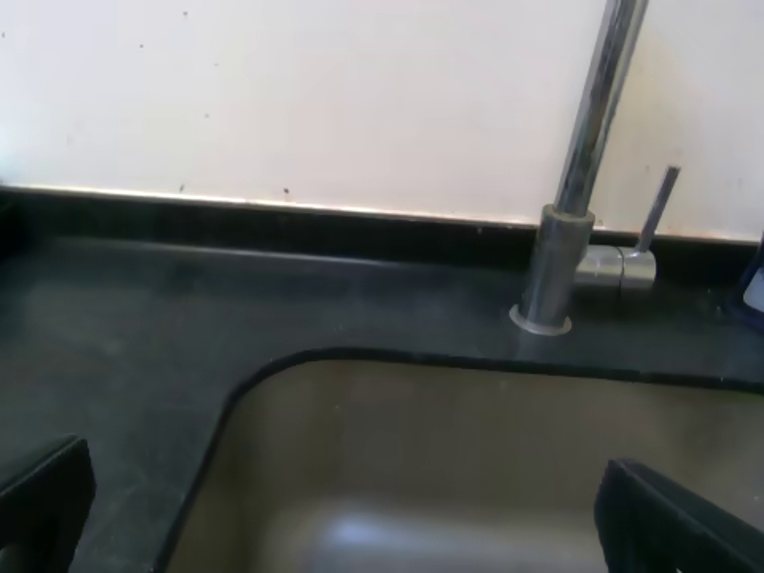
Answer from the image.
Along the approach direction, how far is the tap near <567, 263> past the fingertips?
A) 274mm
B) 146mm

A)

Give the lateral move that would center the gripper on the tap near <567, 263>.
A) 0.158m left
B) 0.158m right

B)

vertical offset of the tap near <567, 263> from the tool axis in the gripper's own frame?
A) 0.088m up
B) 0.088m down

B)

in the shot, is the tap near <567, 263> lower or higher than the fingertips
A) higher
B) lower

A)

